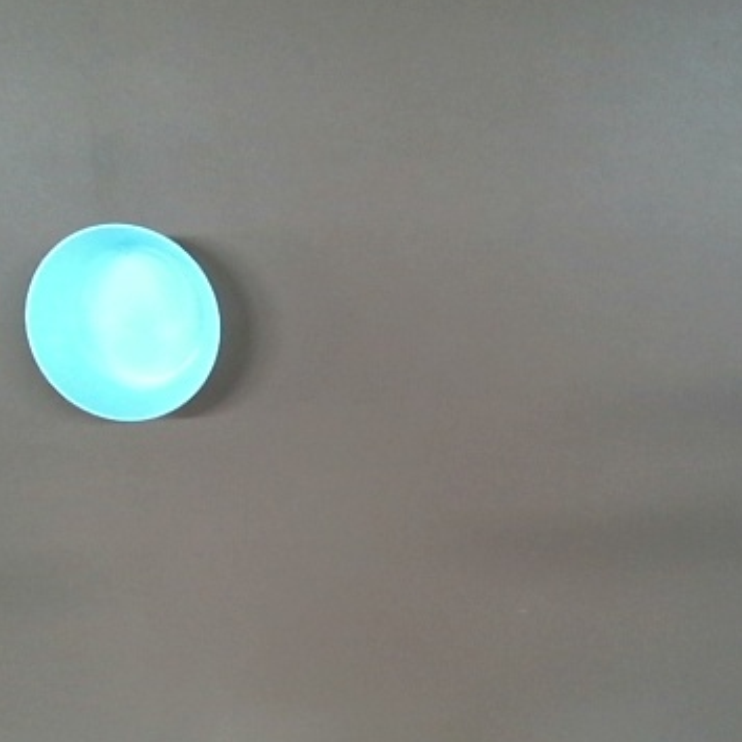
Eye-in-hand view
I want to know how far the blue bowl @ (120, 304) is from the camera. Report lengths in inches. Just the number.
20.9
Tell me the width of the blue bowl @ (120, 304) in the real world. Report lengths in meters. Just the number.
0.122
